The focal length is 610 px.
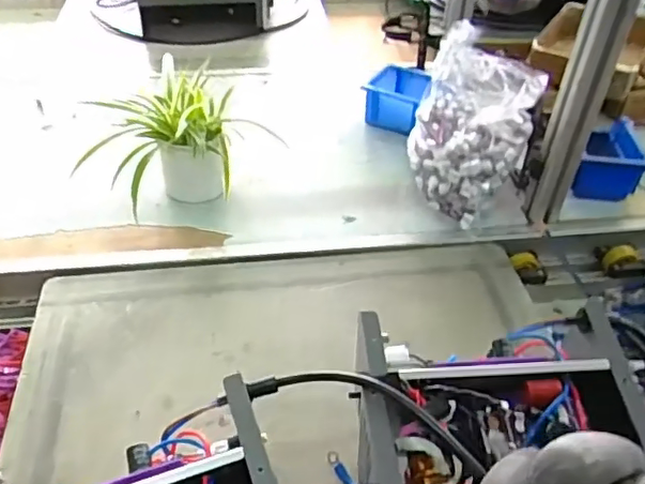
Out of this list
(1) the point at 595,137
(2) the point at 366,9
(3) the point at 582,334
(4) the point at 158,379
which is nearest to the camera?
(3) the point at 582,334

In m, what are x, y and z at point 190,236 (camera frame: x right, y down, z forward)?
(-0.178, -0.008, 0.819)

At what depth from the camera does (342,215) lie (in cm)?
85.9

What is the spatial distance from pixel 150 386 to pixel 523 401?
379 millimetres

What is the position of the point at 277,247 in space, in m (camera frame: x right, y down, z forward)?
(-0.060, 0.008, 0.811)

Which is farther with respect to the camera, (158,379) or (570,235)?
(570,235)

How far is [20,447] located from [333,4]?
1438 millimetres

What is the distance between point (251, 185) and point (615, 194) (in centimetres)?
53.4

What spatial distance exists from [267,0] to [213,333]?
3.022ft

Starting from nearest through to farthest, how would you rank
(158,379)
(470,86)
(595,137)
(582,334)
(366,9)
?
(582,334)
(158,379)
(470,86)
(595,137)
(366,9)

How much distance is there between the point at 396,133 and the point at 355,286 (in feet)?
1.18

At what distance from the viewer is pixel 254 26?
130.6 cm

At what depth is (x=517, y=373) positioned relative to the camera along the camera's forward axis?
18.96 inches

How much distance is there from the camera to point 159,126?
32.17 inches

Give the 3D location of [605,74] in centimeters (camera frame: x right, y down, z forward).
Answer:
(32.2, -19.0, 69.1)

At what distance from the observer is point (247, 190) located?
887mm

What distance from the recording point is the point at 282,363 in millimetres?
653

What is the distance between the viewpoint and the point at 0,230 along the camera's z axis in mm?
809

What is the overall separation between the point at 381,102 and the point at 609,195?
38.0 centimetres

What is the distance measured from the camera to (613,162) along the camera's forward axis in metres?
0.89

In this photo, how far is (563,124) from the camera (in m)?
0.75

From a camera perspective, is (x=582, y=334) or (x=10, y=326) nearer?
(x=582, y=334)

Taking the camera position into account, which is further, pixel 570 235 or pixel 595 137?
pixel 595 137
